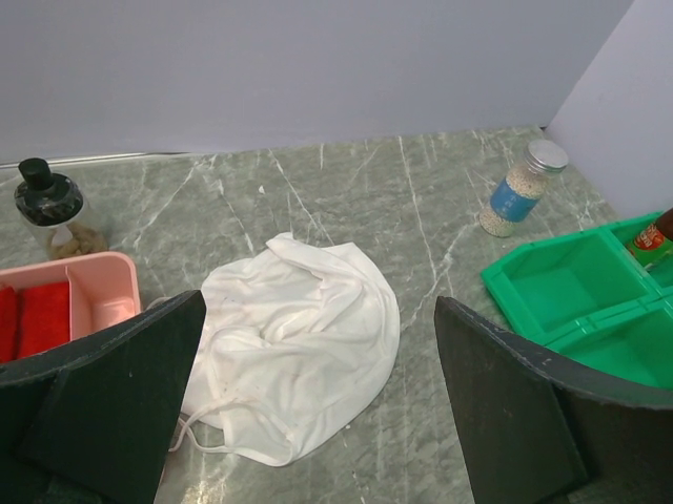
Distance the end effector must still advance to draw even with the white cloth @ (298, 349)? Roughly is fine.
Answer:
The axial distance from the jaws to the white cloth is 12cm.
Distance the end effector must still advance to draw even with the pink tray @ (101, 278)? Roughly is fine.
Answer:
The axial distance from the jaws to the pink tray is 18cm.
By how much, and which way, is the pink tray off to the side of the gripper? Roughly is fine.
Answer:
With respect to the gripper tips, the lateral displacement of the pink tray is 25cm to the left.
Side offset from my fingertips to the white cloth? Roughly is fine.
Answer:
The lateral shift required before the jaws line up with the white cloth is 4cm to the left.
